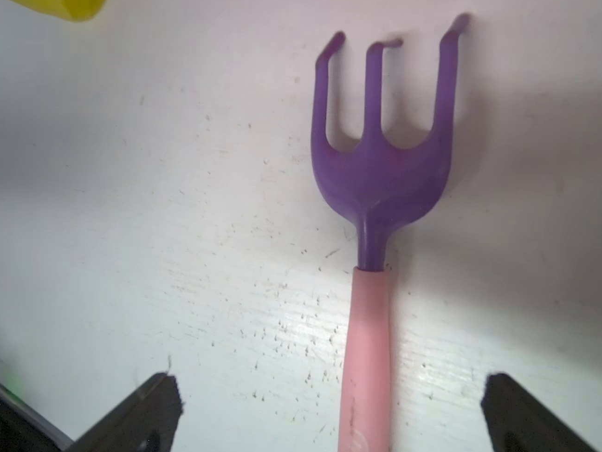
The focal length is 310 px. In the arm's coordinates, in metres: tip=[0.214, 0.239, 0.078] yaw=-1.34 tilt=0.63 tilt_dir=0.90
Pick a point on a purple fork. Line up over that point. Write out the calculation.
Purple fork: pixel (381, 185)
Going straight down, the gripper lands at: (382, 328)
Error right in the image ≈ 0.001 m
Error up in the image ≈ 0.061 m
Image right, in the arm's axes = (cos(yaw), sin(yaw)) = (cos(-1.34), sin(-1.34)) = (0.229, -0.973)
Image up, in the arm's axes = (-sin(yaw), cos(yaw)) = (0.973, 0.229)
Move = error right · image right + error up · image up = 0.001 · (0.229, -0.973) + 0.061 · (0.973, 0.229) = (0.060, 0.013) m
New position = tip + move = (0.214, 0.239) + (0.060, 0.013) = (0.274, 0.252) m
Length of the move = √(0.060² + 0.013²) = 0.061 m
Already lined up (within 0.02 m)? 0.061 ≥ 0.02, so no
